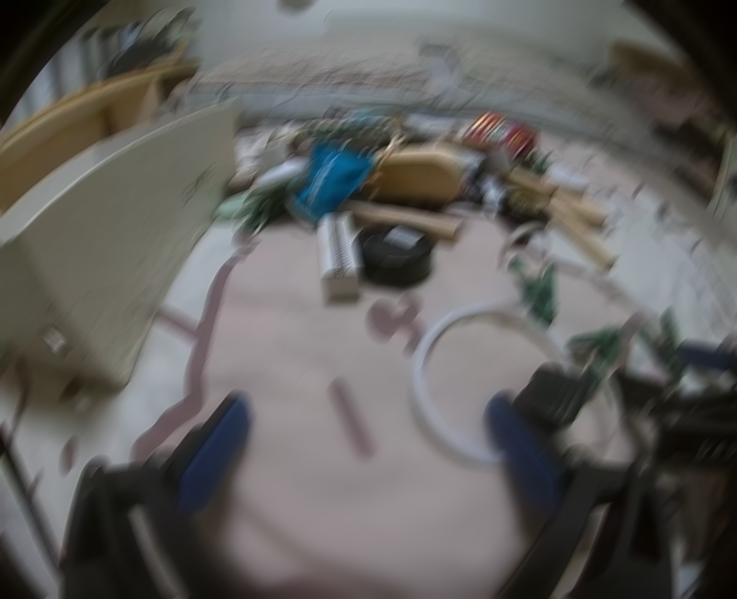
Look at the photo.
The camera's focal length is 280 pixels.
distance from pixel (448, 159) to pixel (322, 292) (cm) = 13.2
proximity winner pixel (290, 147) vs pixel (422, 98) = pixel (290, 147)
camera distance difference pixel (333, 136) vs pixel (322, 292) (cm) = 4.5
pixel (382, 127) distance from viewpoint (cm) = 19.8
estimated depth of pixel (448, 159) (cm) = 17.5
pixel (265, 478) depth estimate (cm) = 9.4
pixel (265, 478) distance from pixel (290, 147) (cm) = 24.7
